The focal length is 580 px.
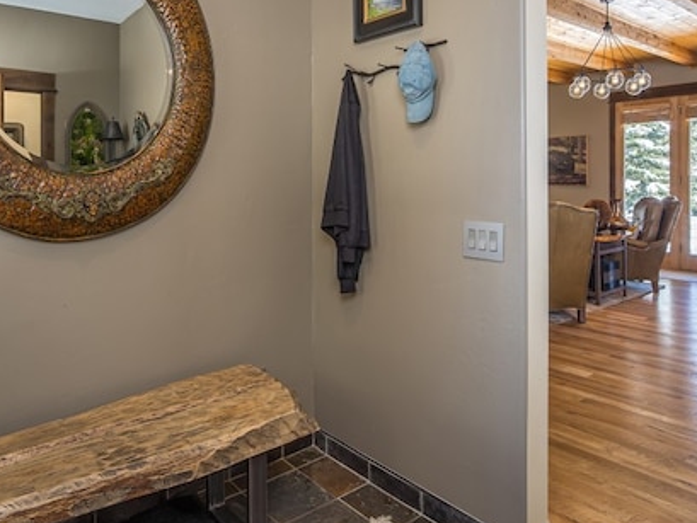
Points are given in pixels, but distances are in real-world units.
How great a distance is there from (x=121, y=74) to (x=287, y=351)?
4.45ft

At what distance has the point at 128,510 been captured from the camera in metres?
2.18

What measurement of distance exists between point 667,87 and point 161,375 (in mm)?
8217

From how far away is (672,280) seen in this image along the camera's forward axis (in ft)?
24.6

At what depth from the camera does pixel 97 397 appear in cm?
206

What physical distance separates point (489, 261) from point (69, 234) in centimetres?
142

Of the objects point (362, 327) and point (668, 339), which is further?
point (668, 339)

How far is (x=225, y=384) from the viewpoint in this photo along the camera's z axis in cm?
215

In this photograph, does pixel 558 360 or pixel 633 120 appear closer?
pixel 558 360

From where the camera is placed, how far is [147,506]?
2.24 metres

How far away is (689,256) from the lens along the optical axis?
26.6ft

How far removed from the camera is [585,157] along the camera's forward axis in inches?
358

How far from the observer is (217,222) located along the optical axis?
2.35m

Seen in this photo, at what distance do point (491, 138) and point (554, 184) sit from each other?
8.09m

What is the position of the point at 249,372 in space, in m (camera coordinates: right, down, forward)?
(-0.39, 0.44, 2.27)

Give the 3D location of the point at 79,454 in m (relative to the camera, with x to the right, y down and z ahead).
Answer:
(-0.77, 0.55, 1.61)

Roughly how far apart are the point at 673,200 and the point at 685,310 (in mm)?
1422

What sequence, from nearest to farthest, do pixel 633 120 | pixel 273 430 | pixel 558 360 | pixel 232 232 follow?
pixel 273 430, pixel 232 232, pixel 558 360, pixel 633 120

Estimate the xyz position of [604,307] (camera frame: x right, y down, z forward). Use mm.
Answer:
(2471, 451, 5886)

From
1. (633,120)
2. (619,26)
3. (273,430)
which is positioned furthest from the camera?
(633,120)

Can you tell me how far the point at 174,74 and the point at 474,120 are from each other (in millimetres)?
1100

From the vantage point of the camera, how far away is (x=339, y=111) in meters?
2.40

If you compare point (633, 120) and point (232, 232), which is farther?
point (633, 120)
